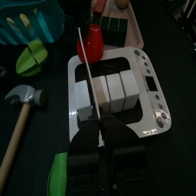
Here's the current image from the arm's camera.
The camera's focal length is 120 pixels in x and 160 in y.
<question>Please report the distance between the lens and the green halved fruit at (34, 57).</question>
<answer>26.0 centimeters</answer>
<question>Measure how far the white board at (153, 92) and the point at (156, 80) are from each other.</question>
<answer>2.6 centimeters</answer>
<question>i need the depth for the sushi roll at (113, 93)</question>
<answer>19.3 centimeters</answer>
